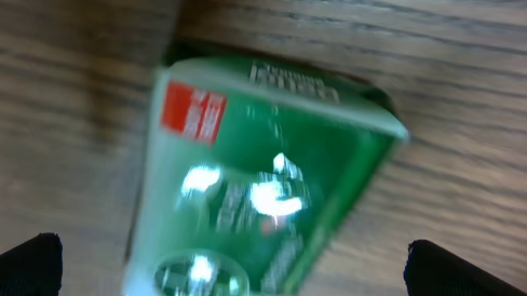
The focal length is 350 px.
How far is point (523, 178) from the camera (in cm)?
10.7
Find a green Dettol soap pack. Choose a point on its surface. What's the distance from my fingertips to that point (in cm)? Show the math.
Where the fingertips would meet: pixel (233, 251), depth ≈ 9.5 cm
Green Dettol soap pack: pixel (276, 132), depth ≈ 7.2 cm
Ahead = object depth - fingertip depth = 7.2 - 9.5 = -2.3 cm
Right of the fingertips ≈ 0.9 cm
Down from the fingertips ≈ -3.3 cm
Total distance = √(ahead² + right² + down²) = √((-2.3)² + 0.9² + (-3.3)²) = 4.1 cm
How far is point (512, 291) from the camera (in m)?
0.066
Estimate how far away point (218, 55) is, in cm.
9.1
